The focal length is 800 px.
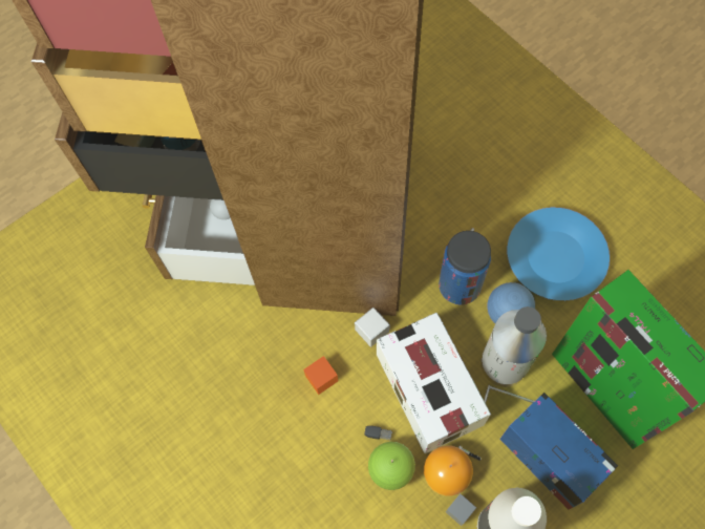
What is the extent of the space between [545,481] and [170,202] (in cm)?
63.1

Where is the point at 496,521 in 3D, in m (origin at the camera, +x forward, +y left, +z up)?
(0.904, -0.164, -0.292)

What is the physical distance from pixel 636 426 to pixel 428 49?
699 mm

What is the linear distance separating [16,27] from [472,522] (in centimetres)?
220.5

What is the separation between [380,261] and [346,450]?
27.6 cm

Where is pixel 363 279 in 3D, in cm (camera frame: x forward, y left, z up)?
(103.9, -1.5, -2.0)

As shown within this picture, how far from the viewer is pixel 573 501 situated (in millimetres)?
996

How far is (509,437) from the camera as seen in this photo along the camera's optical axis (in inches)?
40.79

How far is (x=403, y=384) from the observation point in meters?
1.04

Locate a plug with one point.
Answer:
(377, 432)

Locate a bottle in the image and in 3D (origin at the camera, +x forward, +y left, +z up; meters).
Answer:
(513, 511), at (0.862, -0.175, -0.269)

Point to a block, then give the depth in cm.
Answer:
(371, 326), 111.3 cm

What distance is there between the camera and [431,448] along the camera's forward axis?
3.477ft

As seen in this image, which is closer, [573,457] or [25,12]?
[25,12]

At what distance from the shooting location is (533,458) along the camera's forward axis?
3.318 feet

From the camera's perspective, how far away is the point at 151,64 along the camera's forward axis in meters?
0.84

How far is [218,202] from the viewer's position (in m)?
1.17

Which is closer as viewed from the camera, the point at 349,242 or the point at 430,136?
the point at 349,242

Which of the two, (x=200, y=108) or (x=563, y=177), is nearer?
(x=200, y=108)

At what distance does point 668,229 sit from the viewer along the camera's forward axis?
1.20 metres
